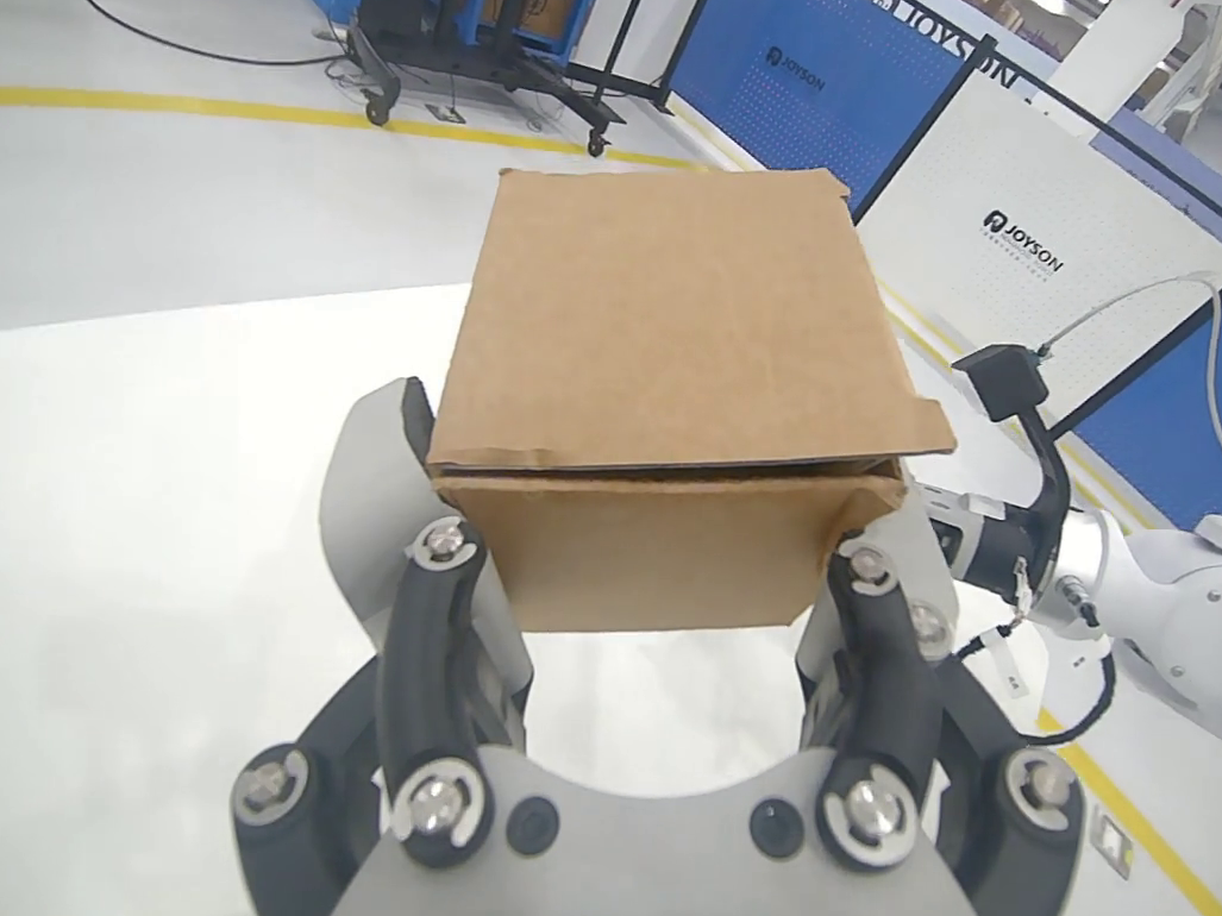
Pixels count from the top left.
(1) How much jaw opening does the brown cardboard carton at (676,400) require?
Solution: About 8.2 cm
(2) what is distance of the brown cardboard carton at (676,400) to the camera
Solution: About 9.6 cm
